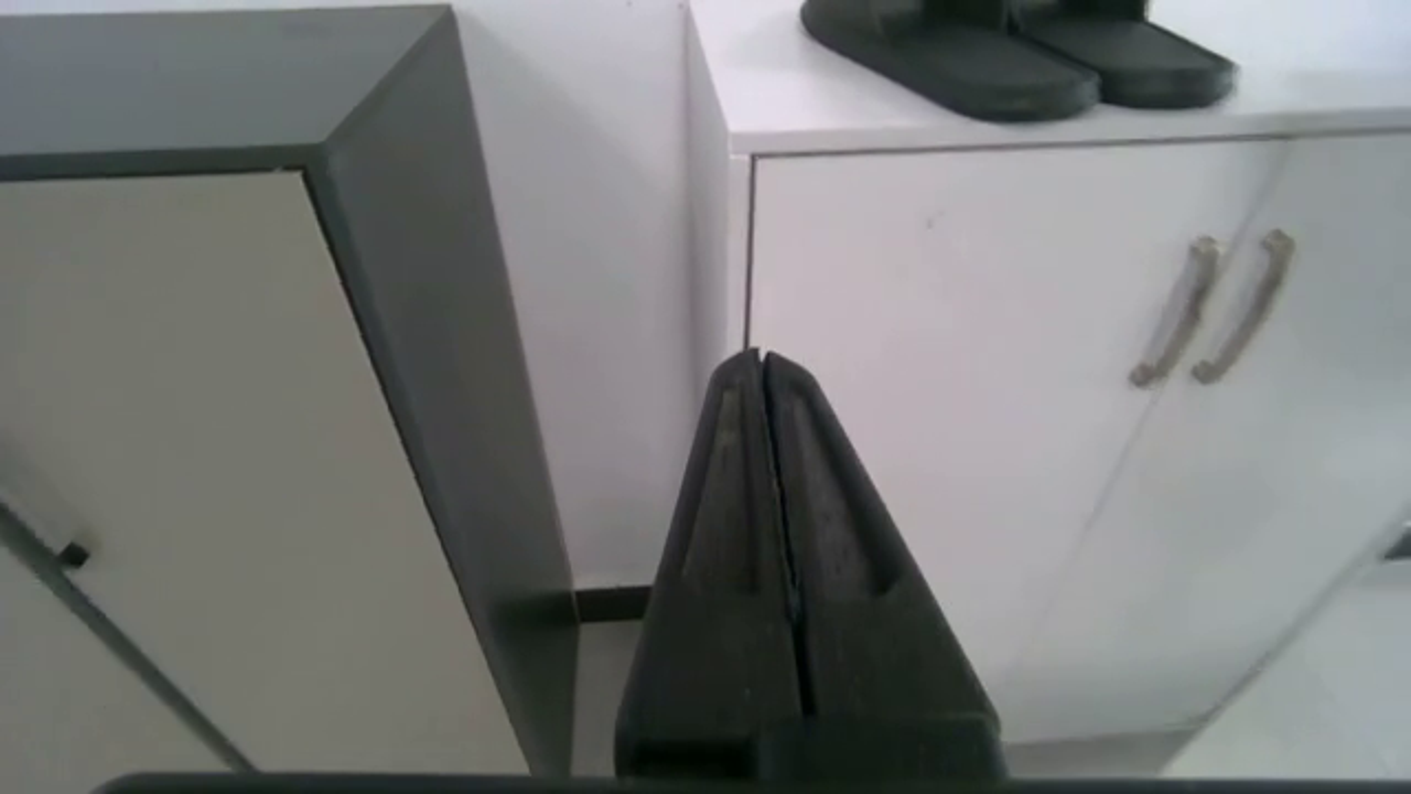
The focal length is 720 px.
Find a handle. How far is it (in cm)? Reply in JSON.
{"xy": [1213, 367], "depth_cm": 36.8}
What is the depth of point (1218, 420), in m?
0.401
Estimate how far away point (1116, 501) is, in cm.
44.2
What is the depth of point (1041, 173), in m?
0.297
